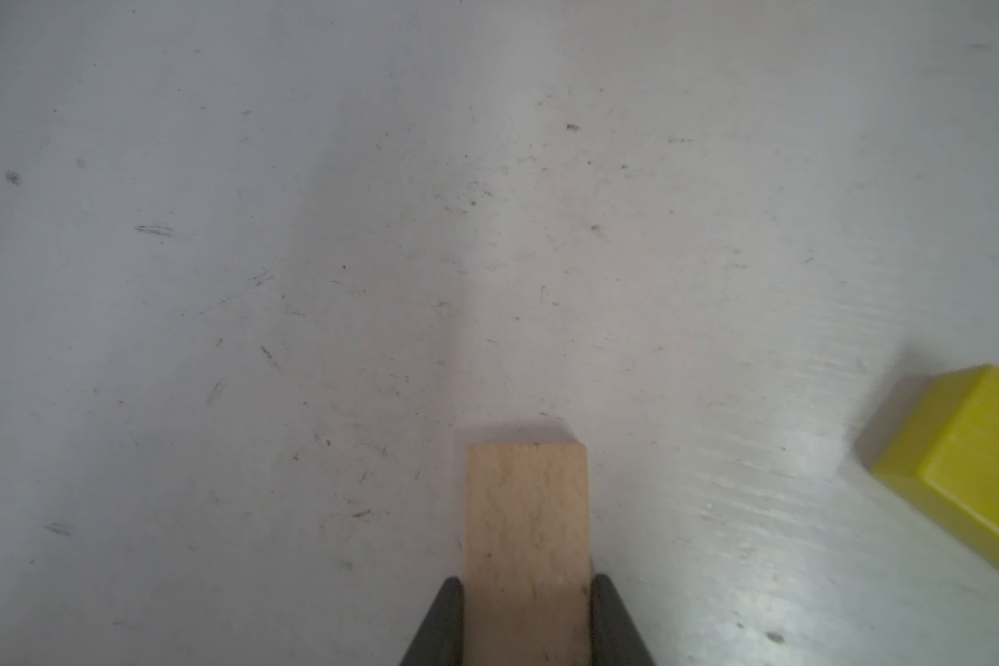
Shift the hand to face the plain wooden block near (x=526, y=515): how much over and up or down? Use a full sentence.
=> Depth aside, aligning with the plain wooden block near (x=526, y=515) needs a move of 0.004 metres right and 0.022 metres up.
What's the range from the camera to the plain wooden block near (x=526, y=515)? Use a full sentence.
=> The plain wooden block near (x=526, y=515) is at a depth of 0.086 metres.
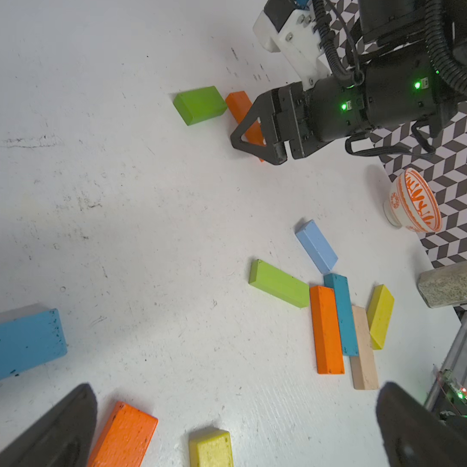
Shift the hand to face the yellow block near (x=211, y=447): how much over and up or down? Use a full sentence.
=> Depth aside, aligning with the yellow block near (x=211, y=447) needs a move of 0.010 metres left and 0.140 metres down.
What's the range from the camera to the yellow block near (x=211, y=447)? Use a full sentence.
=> The yellow block near (x=211, y=447) is at a depth of 0.209 metres.
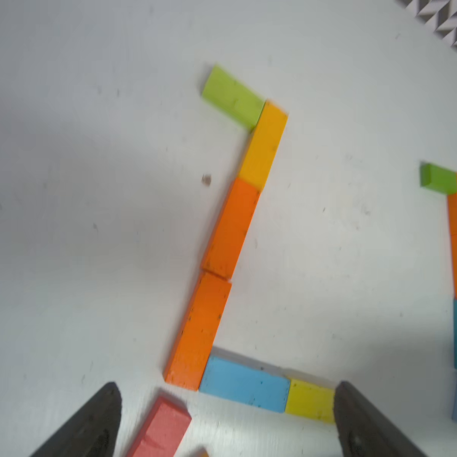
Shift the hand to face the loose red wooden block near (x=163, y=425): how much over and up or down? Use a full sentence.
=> Depth aside, aligning with the loose red wooden block near (x=163, y=425) needs a move of 0.042 metres left and 0.120 metres down.
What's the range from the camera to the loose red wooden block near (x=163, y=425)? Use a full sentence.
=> The loose red wooden block near (x=163, y=425) is at a depth of 0.199 metres.
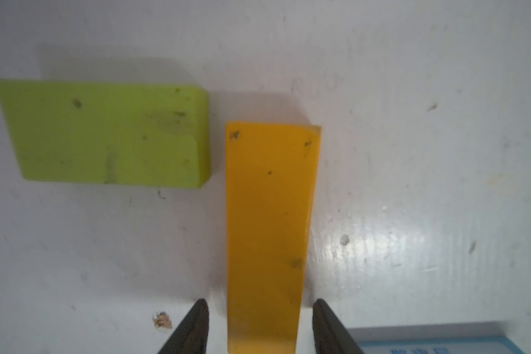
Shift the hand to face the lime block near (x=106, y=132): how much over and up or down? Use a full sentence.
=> Depth aside, aligning with the lime block near (x=106, y=132) needs a move of 0.045 metres left and 0.072 metres up.
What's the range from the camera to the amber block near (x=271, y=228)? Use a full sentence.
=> The amber block near (x=271, y=228) is at a depth of 0.070 metres.
